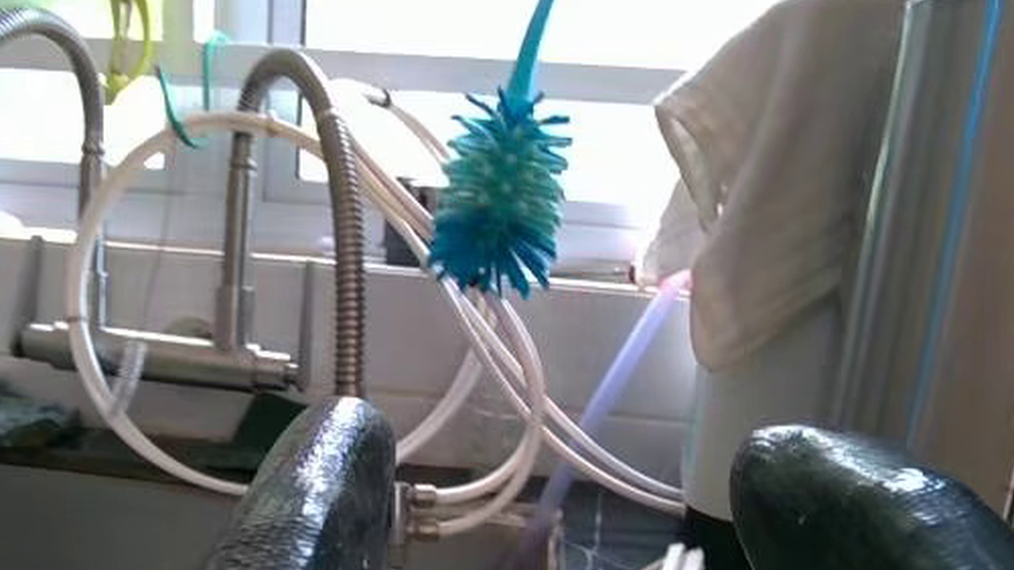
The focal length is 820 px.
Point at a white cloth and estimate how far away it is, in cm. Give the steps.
Position in the image: (773, 126)
Opposite edges: (724, 366), (790, 1)
Apparent size = √((790 - 724)² + (366 - 1)²) = 371 px
Real size ≈ 15.3 cm
Depth = focal length · real size / apparent size = 820 · 15.3 / 371 = 33.8 cm
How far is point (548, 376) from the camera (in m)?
0.497
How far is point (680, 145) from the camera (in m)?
0.387
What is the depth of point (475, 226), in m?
0.352
